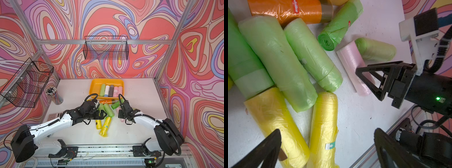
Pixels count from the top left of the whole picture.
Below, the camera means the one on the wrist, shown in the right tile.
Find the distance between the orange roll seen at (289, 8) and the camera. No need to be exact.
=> 0.16m
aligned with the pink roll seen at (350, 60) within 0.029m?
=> No
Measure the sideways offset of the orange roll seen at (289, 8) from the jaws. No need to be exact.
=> 0.06m left
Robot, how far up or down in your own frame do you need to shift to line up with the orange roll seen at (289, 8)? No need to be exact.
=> 0.11m up
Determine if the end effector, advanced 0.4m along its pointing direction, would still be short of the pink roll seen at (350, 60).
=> No
